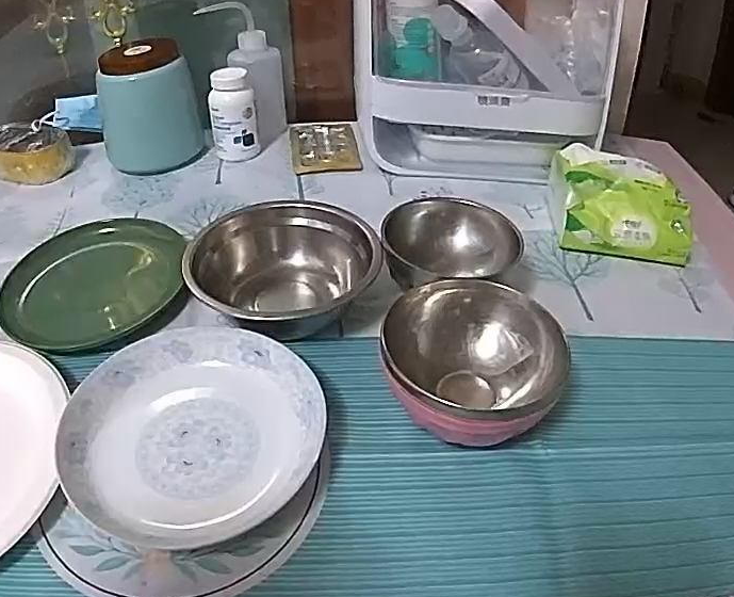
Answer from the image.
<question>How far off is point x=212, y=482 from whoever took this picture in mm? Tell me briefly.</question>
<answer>About 384 millimetres.</answer>
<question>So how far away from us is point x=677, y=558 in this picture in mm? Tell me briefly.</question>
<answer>Looks like 353 millimetres.</answer>
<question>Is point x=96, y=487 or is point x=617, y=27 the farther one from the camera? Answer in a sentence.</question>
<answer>It would be point x=617, y=27.</answer>
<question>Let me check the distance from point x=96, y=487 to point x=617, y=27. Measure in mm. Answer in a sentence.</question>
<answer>I get 590 millimetres.</answer>
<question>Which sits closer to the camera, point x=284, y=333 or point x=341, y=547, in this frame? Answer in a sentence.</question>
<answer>Point x=341, y=547 is nearer.</answer>
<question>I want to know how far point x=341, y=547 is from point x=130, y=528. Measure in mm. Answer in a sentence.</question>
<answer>The distance is about 128 millimetres.</answer>
